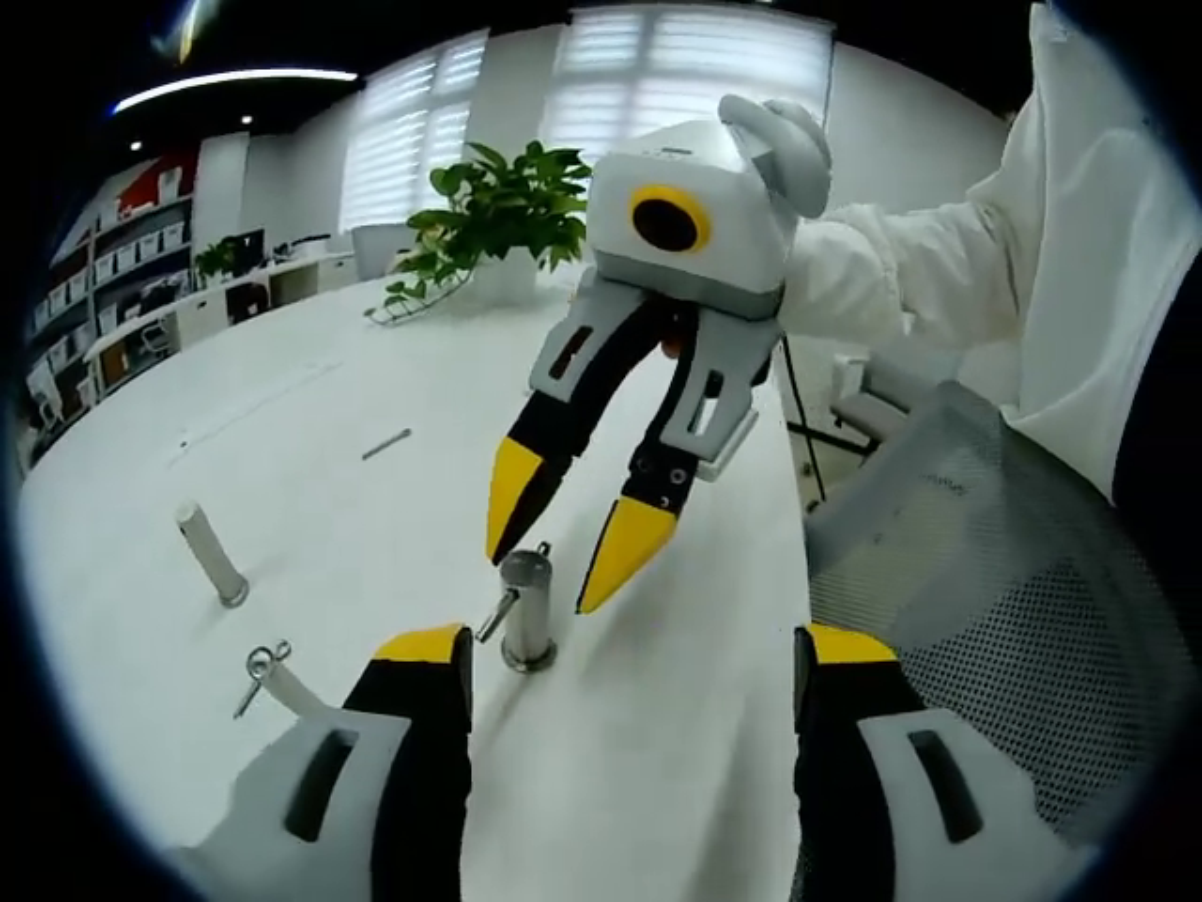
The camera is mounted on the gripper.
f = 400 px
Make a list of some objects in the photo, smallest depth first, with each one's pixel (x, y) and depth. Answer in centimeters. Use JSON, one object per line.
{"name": "metal cylinder post", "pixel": [528, 645], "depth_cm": 15.6}
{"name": "green potted plant", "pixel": [502, 218], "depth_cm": 62.9}
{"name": "gray mesh chair", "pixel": [374, 247], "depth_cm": 119.5}

